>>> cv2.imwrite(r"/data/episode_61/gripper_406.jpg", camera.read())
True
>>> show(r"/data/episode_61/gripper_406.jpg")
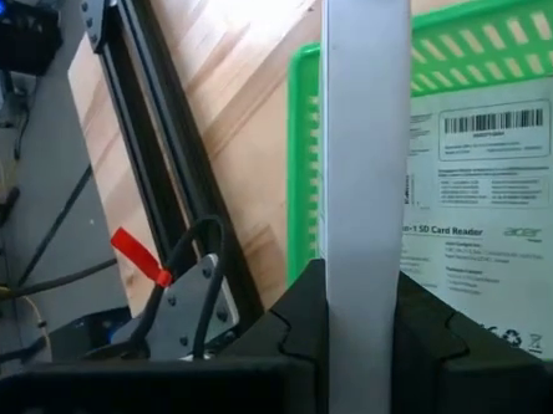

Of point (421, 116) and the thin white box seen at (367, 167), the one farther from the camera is point (421, 116).
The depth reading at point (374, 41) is 7 centimeters.
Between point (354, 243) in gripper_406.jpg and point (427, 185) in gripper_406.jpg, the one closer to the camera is point (354, 243) in gripper_406.jpg.
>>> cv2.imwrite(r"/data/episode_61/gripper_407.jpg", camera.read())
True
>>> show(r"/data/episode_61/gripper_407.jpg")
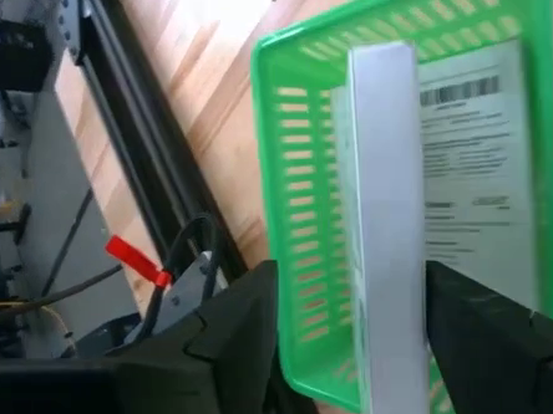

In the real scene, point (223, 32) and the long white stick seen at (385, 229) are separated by 22 centimeters, point to point.
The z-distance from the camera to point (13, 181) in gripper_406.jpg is 358 centimeters.
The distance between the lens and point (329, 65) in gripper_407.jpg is 17 centimeters.
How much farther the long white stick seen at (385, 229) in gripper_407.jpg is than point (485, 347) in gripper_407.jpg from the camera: 2 centimeters.
